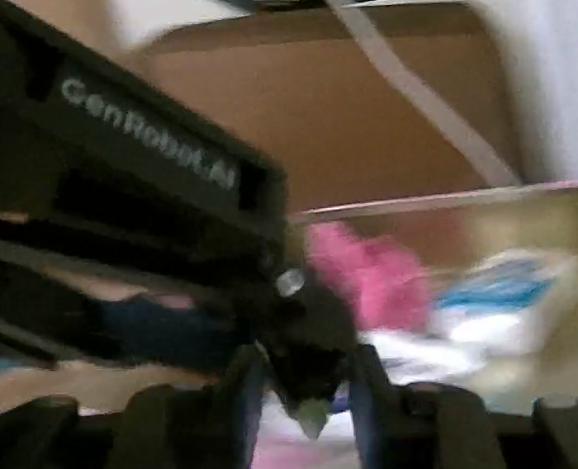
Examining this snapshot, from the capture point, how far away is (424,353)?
307 millimetres

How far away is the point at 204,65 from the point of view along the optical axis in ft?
1.64

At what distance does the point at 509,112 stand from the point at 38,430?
501 mm

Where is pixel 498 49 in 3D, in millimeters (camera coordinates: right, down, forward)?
(183, -162, 498)

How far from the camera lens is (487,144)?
50.1cm

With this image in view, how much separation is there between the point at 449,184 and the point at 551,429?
17.41 inches

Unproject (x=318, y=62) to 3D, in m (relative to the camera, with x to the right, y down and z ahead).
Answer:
(0.024, -0.142, 0.494)

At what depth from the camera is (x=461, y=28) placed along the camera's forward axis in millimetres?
492

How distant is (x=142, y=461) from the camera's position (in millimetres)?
73

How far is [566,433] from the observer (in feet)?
0.25

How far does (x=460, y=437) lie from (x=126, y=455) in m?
0.04

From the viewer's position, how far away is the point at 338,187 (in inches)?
20.03

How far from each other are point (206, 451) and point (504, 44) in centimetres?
52.5

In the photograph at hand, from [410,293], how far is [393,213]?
0.11m

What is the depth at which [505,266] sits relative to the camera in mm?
362

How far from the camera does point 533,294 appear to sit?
0.31m

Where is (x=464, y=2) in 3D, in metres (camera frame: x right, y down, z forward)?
(0.154, -0.205, 0.499)
